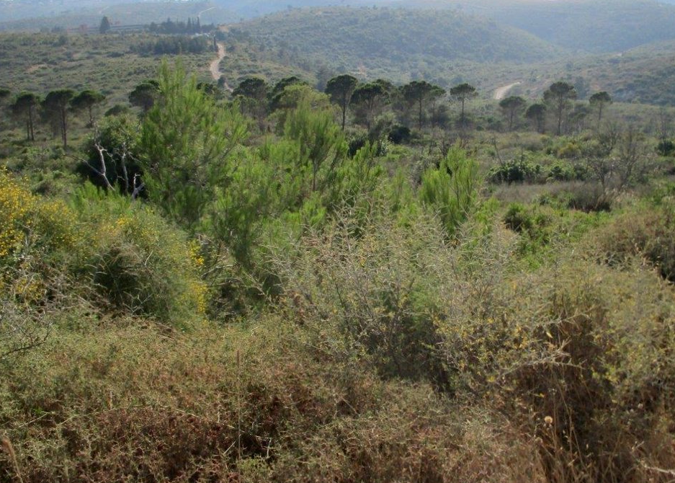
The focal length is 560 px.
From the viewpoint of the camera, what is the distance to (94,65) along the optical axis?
52.0 meters

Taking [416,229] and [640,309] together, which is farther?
[416,229]

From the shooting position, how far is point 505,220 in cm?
931

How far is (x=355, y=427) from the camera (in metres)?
2.45

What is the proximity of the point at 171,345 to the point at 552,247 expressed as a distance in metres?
2.73

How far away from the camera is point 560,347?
2.85m

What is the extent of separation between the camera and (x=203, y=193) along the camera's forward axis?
7025 mm

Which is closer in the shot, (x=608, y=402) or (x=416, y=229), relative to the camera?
(x=608, y=402)

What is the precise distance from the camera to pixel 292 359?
2855 millimetres

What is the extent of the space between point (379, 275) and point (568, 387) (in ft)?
3.76

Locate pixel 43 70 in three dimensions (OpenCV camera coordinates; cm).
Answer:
(-2577, -1508, 5006)

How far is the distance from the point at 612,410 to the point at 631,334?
405mm

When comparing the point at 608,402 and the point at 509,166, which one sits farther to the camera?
the point at 509,166

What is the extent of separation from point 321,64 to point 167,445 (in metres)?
81.0

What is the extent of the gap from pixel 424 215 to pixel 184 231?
9.94 ft

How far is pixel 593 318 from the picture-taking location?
3.04 meters

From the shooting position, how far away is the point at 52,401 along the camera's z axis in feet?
8.56

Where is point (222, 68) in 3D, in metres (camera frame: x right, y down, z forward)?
(-11.03, -16.69, 53.93)

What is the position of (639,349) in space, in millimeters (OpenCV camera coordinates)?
(1522, 544, 2730)

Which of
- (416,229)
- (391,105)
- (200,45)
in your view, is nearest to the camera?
(416,229)

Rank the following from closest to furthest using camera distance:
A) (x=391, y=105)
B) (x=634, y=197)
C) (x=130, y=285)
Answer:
(x=130, y=285), (x=634, y=197), (x=391, y=105)

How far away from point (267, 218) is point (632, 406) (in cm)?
450

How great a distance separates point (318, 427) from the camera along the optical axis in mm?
2485
